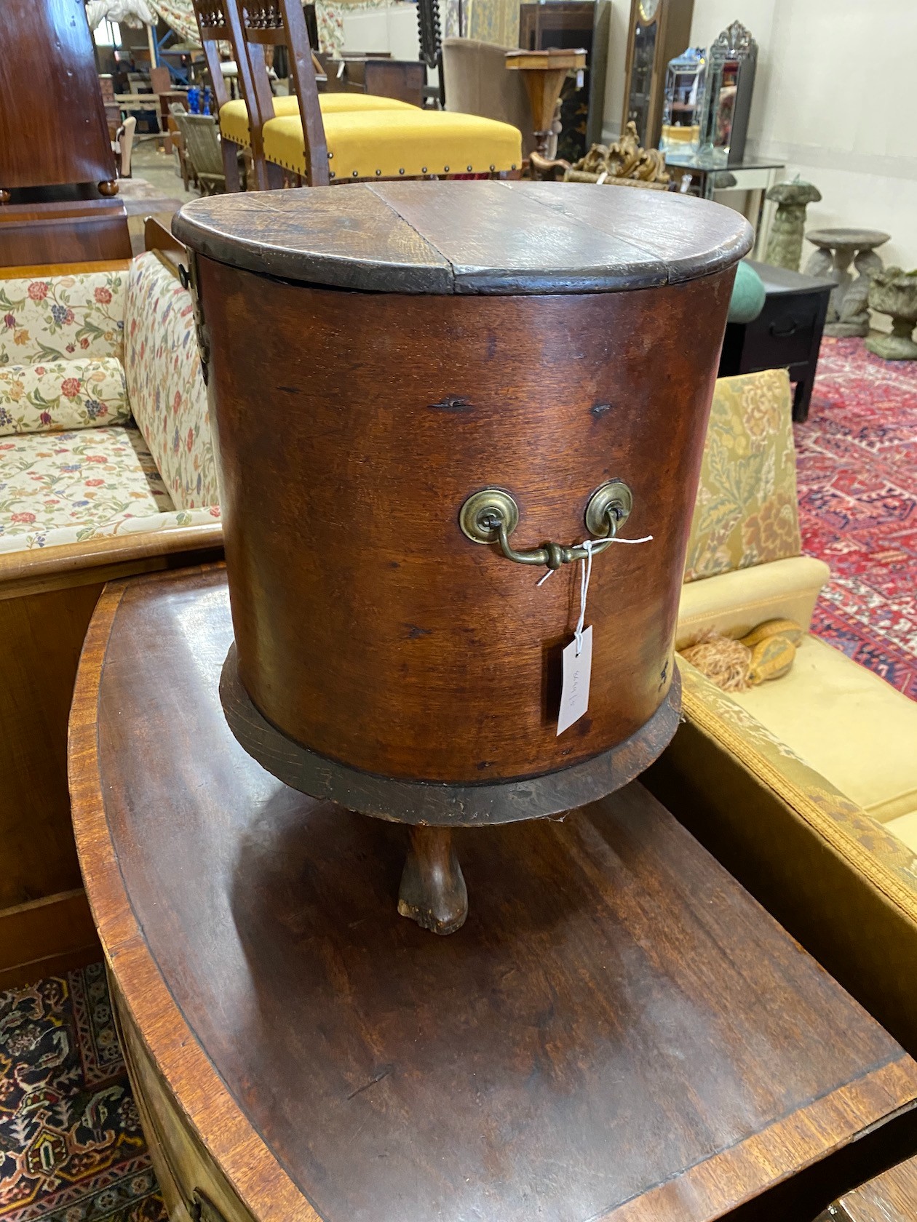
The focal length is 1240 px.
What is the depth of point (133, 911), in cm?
94.8
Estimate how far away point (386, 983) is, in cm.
92.6
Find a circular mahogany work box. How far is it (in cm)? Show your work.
Pixel: (456, 488)
Opposite edges: (431, 927), (474, 182)
Size in pixels = √((474 - 431)² + (927 - 182)²) = 746 px
Physical size ≈ 47.1 cm
Distance = focal length × physical size / size in pixels = 1240 × 47.1 / 746 = 78.3 cm
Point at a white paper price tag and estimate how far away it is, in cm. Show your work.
Pixel: (575, 682)
Opposite edges: (561, 733), (589, 625)
Size in pixels = √((589 - 561)² + (733 - 625)²) = 112 px
Physical size ≈ 7.4 cm
Distance = focal length × physical size / size in pixels = 1240 × 7.4 / 112 = 81.9 cm
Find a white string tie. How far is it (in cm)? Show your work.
Pixel: (586, 580)
Opposite edges: (576, 655), (615, 535)
Size in pixels = √((615 - 576)² + (655 - 535)²) = 126 px
Physical size ≈ 8.0 cm
Distance = focal length × physical size / size in pixels = 1240 × 8.0 / 126 = 78.7 cm
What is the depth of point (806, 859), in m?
1.077
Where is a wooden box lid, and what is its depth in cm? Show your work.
Pixel: (466, 238)
Opposite edges: (172, 228), (749, 244)
Size in pixels = √((749 - 172)² + (244 - 228)²) = 577 px
Physical size ≈ 35.6 cm
Distance = focal length × physical size / size in pixels = 1240 × 35.6 / 577 = 76.5 cm
